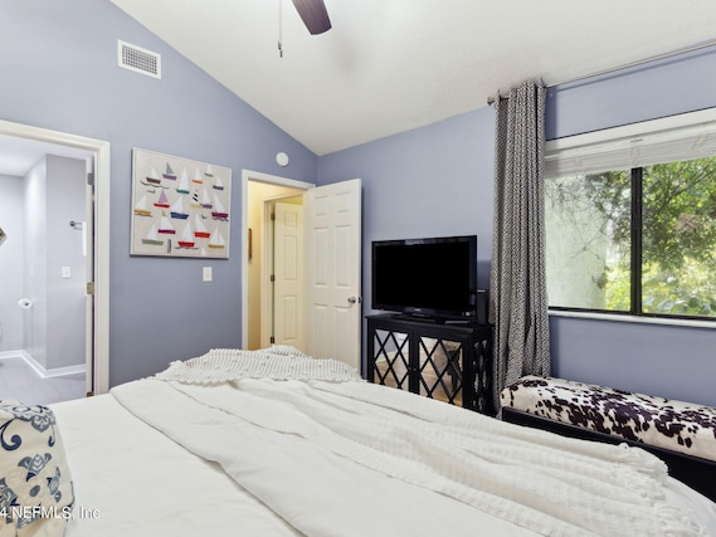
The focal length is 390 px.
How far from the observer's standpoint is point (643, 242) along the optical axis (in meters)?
2.43

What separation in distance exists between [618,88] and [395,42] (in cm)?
145

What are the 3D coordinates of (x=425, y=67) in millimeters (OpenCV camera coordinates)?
(488, -1446, 2808)

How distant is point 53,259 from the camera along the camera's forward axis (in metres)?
4.29

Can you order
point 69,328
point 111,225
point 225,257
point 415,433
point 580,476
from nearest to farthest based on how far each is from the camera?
1. point 580,476
2. point 415,433
3. point 111,225
4. point 225,257
5. point 69,328

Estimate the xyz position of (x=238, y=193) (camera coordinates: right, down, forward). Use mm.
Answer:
(-1084, -685, 3571)

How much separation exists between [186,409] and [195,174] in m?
2.35

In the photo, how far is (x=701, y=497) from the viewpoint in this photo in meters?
0.98

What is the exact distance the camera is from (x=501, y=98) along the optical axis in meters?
2.83

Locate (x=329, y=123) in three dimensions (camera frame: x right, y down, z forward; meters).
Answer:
(-0.27, -1.36, 3.69)

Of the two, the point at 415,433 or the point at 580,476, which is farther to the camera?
the point at 415,433

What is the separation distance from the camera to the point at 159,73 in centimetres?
307

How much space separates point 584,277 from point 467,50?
1715 millimetres

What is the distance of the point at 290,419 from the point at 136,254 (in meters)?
2.29

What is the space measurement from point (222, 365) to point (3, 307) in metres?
4.95

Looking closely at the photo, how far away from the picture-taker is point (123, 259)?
2.94 meters

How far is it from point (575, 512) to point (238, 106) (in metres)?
3.72

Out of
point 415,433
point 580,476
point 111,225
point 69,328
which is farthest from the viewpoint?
point 69,328

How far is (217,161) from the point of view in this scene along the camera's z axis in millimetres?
3428

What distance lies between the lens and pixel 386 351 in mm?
3247

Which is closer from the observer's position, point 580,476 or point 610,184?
point 580,476

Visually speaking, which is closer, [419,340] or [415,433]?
[415,433]

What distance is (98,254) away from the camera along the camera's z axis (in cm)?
282
